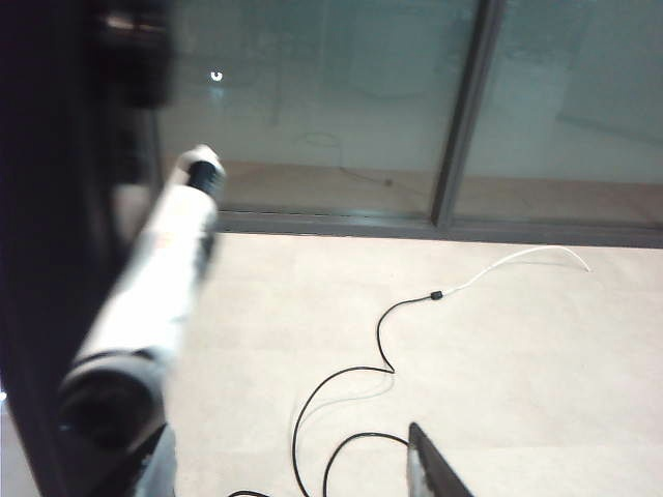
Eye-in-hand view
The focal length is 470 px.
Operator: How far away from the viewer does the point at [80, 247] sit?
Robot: 3.5 in
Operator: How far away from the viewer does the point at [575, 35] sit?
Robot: 59.1 in
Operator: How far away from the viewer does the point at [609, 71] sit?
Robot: 62.0 in
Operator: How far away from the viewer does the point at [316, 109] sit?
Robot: 62.6 in
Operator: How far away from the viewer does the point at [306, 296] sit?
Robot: 58.0 in
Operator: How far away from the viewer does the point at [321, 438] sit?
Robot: 41.1 in
